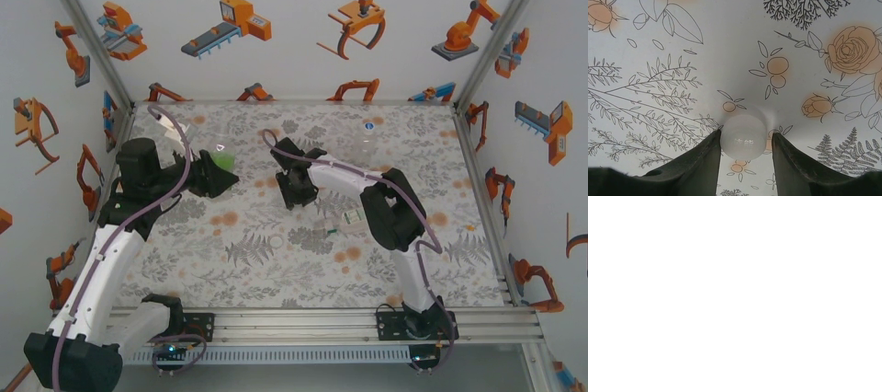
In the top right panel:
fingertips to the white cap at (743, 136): 14 millimetres.
